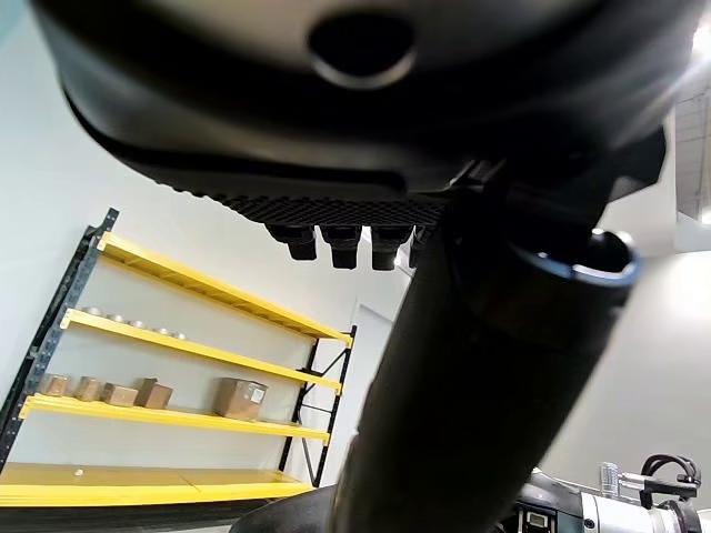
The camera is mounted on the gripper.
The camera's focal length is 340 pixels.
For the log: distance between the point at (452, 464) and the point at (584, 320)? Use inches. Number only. 1.7
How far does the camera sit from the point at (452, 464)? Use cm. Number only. 7.7
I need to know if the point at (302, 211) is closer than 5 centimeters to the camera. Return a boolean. False
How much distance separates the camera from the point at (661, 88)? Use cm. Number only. 4.8
